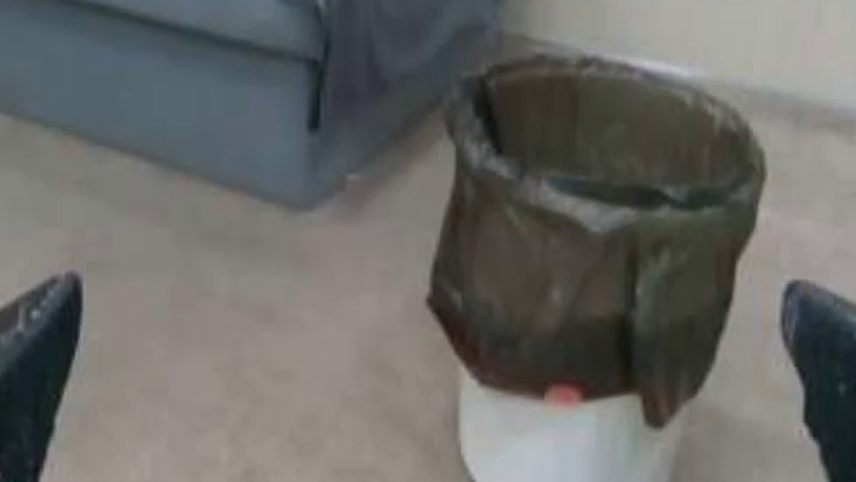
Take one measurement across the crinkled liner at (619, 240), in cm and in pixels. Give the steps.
Actual size ≈ 21.2 cm
Edges: (450, 199), (734, 268)
Size in the image = √((734 - 450)² + (268 - 199)²) = 292 px
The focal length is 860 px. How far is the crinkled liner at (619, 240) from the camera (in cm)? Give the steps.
Distance = focal length · actual size / size in the image = 860 · 21.2 / 292 = 62.4 cm
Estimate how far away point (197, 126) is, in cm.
116.1
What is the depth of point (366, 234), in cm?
110.1
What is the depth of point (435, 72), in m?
1.346
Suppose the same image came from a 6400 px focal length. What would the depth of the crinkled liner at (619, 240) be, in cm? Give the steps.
Distance = focal length · actual size / size in the image = 6400 · 21.2 / 292 = 464.7 cm
